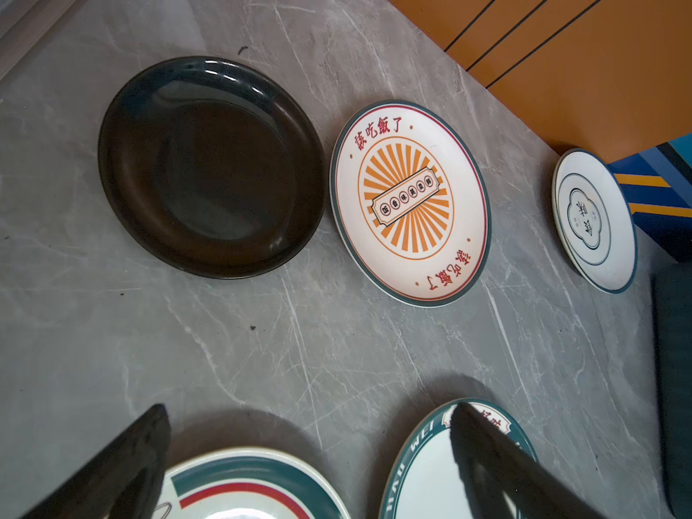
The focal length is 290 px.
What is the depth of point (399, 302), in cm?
25.8
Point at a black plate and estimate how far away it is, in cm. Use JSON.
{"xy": [212, 165], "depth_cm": 20.5}
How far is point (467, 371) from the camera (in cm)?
27.2
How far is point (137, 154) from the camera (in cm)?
18.2
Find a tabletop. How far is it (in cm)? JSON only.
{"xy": [41, 315], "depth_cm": 16.4}
